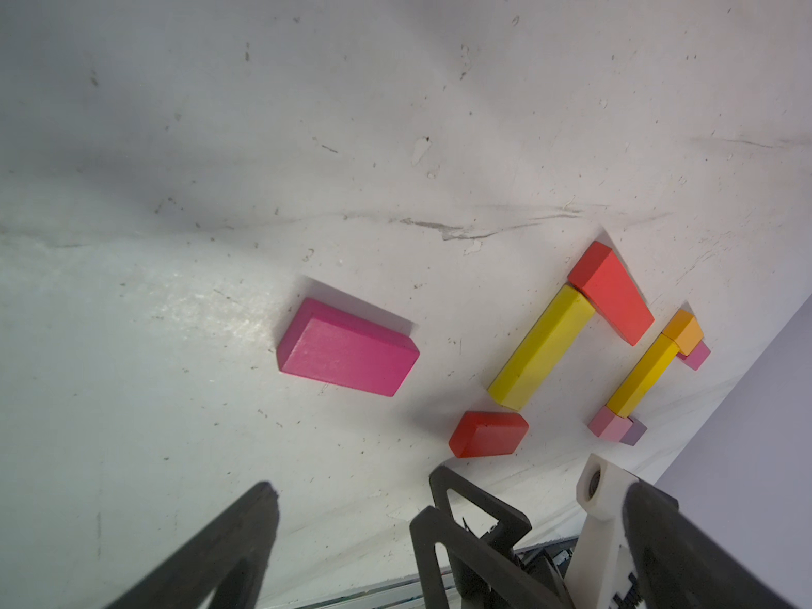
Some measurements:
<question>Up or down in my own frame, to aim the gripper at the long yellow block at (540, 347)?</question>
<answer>down</answer>
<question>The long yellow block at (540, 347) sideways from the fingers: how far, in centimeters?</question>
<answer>5.7 right</answer>
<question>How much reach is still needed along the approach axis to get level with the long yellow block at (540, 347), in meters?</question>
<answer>0.133</answer>
